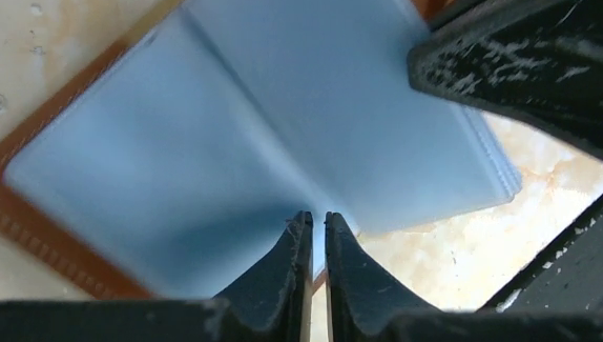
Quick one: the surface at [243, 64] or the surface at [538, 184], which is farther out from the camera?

the surface at [538, 184]

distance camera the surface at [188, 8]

approx. 11.8 centimetres

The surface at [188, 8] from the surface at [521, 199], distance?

approx. 17.3 centimetres

